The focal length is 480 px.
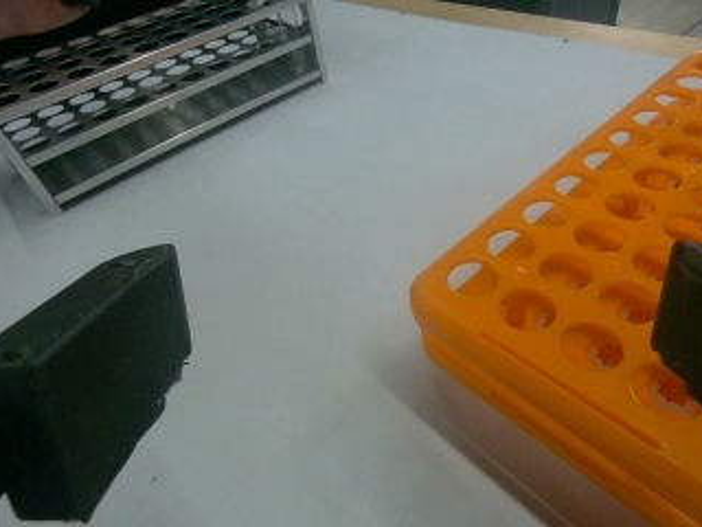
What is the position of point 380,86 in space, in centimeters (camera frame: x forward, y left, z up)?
(40.0, -2.5, 14.9)

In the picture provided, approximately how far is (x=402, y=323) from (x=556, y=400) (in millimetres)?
94

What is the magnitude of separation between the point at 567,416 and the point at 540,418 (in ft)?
0.062

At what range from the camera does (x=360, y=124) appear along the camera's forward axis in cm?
36.0

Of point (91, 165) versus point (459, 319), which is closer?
point (459, 319)

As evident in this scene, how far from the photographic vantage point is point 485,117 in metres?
0.335

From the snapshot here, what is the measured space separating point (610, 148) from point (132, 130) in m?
0.315

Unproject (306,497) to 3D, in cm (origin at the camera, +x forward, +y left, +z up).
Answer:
(17.0, 1.6, -8.3)

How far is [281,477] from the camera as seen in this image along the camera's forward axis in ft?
0.580

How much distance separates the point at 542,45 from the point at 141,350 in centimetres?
44.1

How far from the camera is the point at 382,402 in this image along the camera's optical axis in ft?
0.624

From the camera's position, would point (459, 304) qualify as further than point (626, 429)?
Yes

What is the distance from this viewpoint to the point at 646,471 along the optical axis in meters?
0.113

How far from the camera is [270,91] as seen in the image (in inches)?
15.78

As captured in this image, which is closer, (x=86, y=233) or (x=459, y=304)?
(x=459, y=304)

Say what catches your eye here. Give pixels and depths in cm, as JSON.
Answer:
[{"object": "metal rack", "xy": [141, 88], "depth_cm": 36.0}]

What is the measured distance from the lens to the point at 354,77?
42.3 centimetres

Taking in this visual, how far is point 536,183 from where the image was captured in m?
0.195
